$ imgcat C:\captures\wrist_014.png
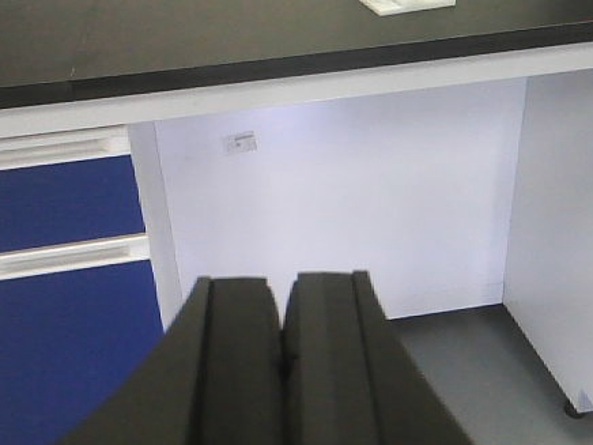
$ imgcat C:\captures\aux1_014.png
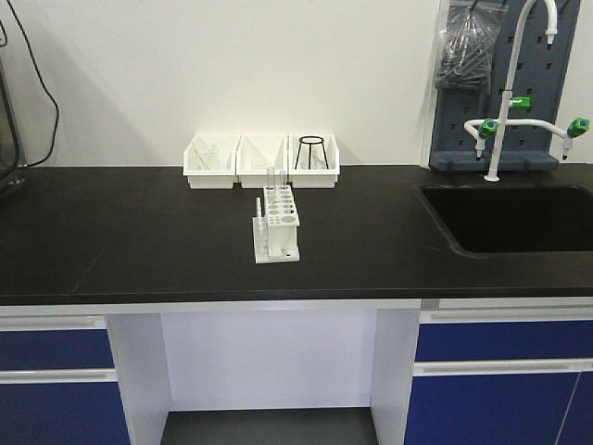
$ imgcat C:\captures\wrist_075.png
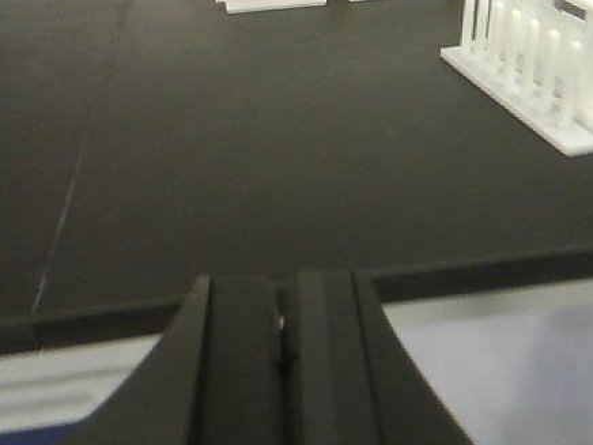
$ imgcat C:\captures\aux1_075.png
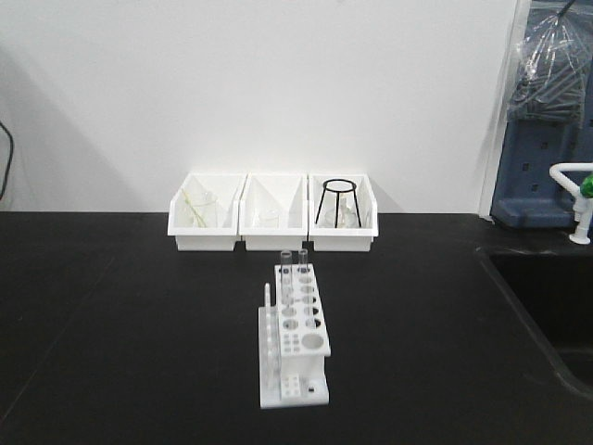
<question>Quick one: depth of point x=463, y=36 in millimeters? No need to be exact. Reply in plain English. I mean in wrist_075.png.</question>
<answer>Close to 644 mm.</answer>
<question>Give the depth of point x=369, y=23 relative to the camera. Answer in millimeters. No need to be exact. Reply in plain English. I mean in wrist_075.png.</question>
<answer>771 mm.</answer>
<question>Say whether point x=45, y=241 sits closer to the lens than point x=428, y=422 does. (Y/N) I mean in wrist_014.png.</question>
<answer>N</answer>
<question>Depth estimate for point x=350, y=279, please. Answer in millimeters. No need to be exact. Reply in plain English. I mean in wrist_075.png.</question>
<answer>About 115 mm.</answer>
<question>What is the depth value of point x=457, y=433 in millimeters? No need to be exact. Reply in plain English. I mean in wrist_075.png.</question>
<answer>82 mm.</answer>
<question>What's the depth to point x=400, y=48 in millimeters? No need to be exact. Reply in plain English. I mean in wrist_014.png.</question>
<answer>Its depth is about 722 mm.</answer>
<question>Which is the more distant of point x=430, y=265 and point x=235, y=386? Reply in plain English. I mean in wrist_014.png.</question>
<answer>I'd go with point x=430, y=265.</answer>
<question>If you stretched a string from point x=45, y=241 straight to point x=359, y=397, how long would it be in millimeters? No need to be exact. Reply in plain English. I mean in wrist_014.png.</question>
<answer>That's roughly 776 mm.</answer>
